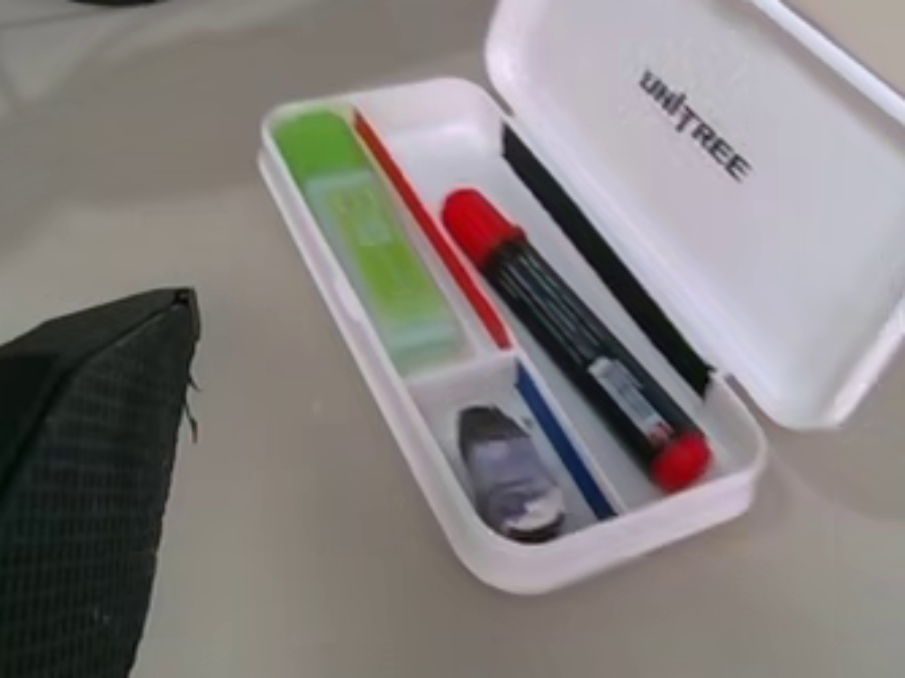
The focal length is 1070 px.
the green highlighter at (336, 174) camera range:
14.1 inches
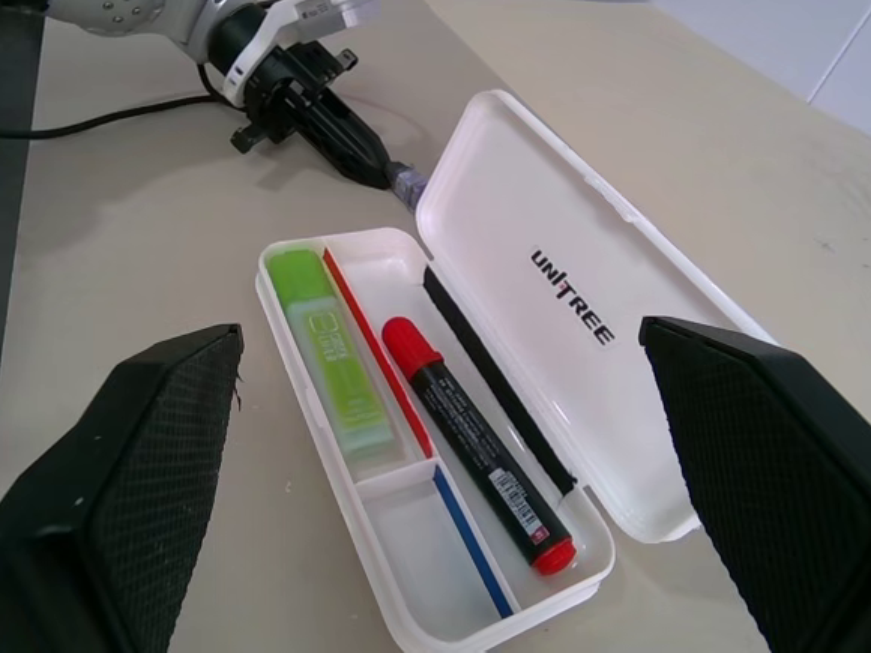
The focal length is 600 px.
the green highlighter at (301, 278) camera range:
11.4 inches
